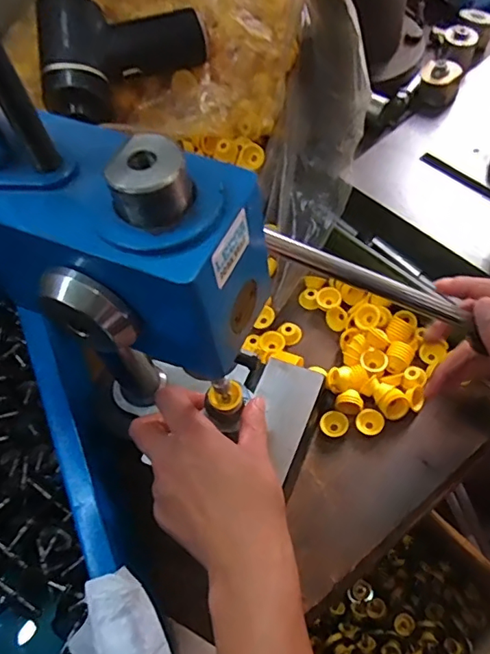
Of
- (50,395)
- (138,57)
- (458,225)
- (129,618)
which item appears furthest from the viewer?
(138,57)

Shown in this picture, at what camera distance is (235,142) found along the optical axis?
0.566 m

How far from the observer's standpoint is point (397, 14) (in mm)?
549

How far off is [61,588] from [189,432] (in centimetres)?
17.1

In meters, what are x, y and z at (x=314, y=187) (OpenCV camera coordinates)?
(0.073, -0.137, 0.539)

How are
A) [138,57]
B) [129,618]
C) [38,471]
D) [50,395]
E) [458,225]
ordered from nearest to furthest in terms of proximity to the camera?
[129,618]
[50,395]
[38,471]
[458,225]
[138,57]

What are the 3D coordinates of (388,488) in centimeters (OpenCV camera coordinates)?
(12.2, 13.8, 40.7)

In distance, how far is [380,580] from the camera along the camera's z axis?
0.615 meters

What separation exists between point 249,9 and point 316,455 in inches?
17.85

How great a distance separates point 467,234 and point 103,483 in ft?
1.269

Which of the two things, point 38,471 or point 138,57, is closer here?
point 38,471

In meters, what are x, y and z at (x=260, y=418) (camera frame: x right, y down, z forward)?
(0.011, 0.067, 0.360)

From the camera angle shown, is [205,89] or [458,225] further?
[205,89]

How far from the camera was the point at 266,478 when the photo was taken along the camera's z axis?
30.7 cm

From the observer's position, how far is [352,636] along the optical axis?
0.571m

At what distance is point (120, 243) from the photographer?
0.694 ft

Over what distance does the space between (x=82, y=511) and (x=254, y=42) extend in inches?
19.01

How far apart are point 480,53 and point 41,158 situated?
56.9 cm

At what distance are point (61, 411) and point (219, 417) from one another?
107 mm

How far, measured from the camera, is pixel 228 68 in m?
0.565

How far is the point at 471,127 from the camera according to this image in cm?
53.7

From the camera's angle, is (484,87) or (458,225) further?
(484,87)

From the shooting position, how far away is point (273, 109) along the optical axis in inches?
22.70
